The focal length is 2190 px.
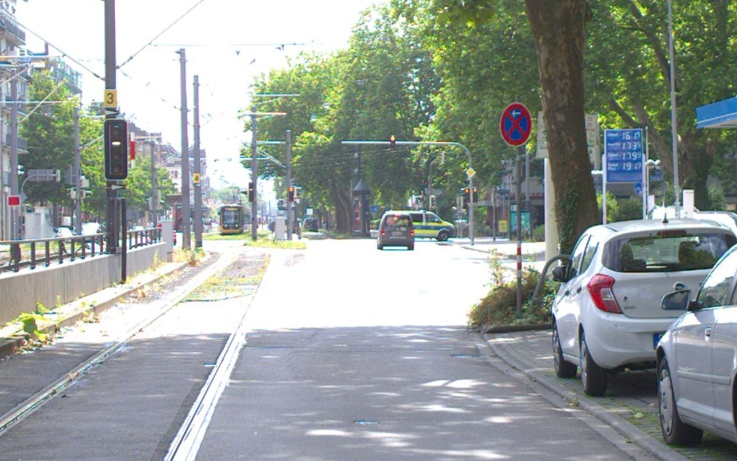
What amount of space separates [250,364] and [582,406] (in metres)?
5.89

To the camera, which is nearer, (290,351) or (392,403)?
(392,403)

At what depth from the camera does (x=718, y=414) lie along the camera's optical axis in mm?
13468

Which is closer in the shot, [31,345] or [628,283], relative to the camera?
[628,283]

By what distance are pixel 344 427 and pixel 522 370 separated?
635cm

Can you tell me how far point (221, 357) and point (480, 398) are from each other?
6014 mm

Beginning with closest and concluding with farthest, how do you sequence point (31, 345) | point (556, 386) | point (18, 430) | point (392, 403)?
point (18, 430) → point (392, 403) → point (556, 386) → point (31, 345)

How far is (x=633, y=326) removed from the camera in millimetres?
18343

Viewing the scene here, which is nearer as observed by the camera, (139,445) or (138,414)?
(139,445)

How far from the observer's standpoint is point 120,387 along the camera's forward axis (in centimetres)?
1983

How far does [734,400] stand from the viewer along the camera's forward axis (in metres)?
12.8

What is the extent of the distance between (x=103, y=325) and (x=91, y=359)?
6.80m

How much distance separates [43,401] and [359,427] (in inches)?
143

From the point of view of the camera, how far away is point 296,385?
2026 cm

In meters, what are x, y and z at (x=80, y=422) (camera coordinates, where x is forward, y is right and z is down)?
(16.44, -2.18, 1.44)

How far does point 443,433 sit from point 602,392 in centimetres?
366

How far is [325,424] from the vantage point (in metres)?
16.1

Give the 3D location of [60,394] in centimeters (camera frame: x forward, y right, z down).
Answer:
(1932, -272, 144)

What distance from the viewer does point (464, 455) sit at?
14.1 m

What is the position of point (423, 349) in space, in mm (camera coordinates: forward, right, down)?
(26014, 656, 1406)

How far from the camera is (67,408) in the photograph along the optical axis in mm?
17732

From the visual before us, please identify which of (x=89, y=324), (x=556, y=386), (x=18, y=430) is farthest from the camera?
(x=89, y=324)

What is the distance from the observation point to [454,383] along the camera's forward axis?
20.3m
